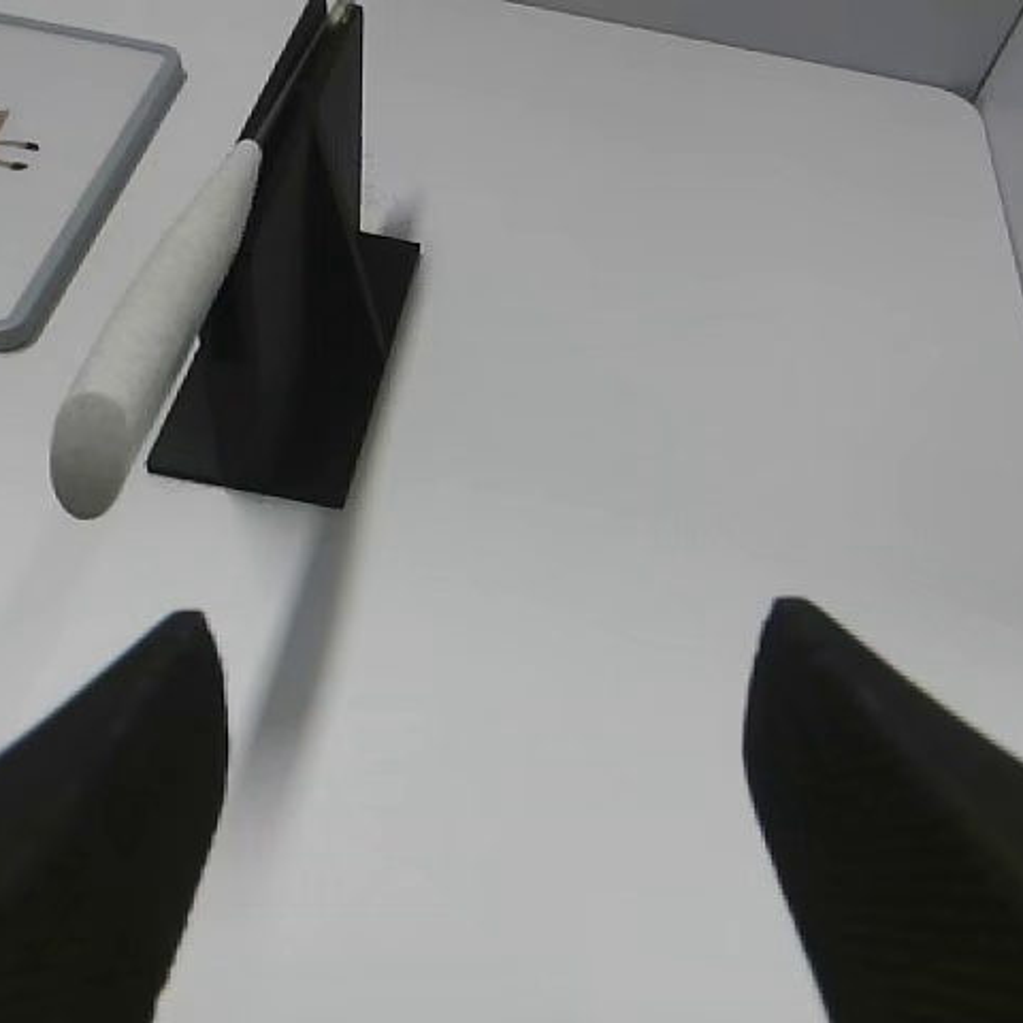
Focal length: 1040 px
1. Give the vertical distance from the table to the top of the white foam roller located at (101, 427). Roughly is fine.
Approximately 15 cm.
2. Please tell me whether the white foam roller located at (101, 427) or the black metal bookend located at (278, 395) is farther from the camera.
The black metal bookend.
